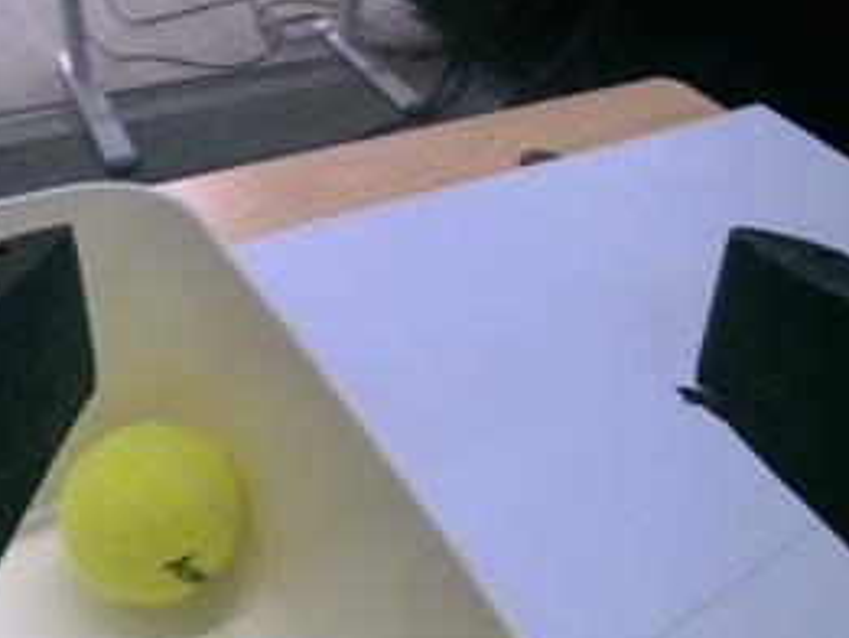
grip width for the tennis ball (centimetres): 6.6
